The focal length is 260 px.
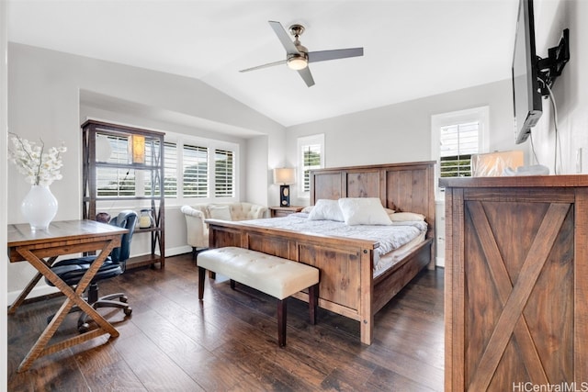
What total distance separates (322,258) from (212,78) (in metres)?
3.31

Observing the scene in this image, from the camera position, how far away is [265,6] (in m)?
2.41

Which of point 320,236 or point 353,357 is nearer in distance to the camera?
point 353,357

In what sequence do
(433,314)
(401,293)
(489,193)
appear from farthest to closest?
1. (401,293)
2. (433,314)
3. (489,193)

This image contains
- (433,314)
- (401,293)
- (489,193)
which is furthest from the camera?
(401,293)

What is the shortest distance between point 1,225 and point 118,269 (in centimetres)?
166

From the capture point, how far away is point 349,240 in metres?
1.99

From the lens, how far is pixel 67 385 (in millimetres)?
1508

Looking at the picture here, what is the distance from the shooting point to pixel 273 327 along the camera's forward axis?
6.94ft

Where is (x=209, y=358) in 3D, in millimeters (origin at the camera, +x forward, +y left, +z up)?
(1729, 573, -1096)

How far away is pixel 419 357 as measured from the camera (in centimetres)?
174

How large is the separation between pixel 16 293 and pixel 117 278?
0.88m

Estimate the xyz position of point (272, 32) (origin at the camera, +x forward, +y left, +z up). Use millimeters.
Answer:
(2818, 237, 1797)

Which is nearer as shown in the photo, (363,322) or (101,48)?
(363,322)

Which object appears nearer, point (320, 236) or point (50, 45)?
point (320, 236)

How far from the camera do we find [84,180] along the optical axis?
3354 mm

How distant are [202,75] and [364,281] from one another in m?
3.65

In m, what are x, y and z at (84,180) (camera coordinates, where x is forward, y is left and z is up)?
(3.35, 2.73, 0.20)

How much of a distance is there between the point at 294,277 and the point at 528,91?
173 centimetres

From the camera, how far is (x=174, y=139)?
454cm

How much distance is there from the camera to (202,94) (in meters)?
4.09

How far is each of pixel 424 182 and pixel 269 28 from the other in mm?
2868

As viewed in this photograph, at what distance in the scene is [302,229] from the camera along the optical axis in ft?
9.71
